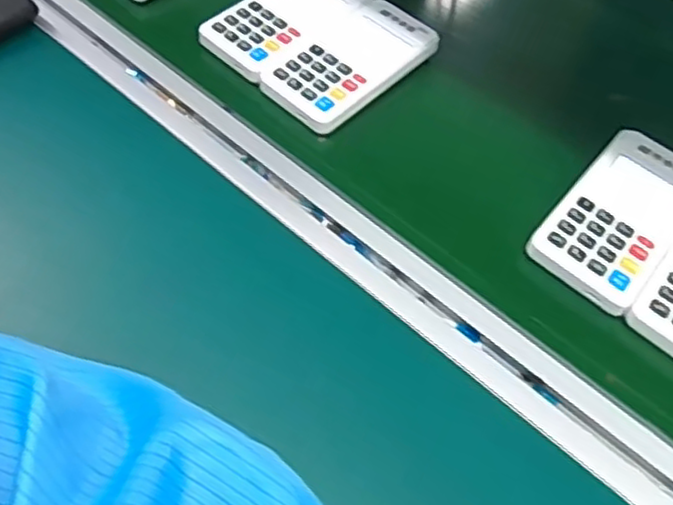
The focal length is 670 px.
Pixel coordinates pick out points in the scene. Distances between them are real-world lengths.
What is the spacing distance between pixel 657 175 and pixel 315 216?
238 mm

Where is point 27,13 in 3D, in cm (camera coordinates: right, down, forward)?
(-23.2, -18.1, 49.5)

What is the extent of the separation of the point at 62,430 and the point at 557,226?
30.0 cm

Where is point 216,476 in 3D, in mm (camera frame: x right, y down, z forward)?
(-48, 89, 293)

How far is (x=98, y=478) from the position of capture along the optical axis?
0.950 ft

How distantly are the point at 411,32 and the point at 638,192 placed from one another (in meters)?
0.21

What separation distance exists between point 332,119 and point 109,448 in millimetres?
262

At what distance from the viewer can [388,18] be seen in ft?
1.71

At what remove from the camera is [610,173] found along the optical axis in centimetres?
45.3

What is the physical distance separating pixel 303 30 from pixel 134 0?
0.482 ft

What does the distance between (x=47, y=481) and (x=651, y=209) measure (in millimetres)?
377

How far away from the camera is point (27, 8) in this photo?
49.6 centimetres

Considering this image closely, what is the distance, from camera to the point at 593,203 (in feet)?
1.43

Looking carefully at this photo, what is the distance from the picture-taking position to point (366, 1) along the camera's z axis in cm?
53.2

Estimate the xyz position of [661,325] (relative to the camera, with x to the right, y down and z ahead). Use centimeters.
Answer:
(19.2, 4.1, 39.9)

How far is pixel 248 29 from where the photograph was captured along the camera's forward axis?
19.90 inches

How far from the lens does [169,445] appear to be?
29.0 cm

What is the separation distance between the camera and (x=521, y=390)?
38.9cm
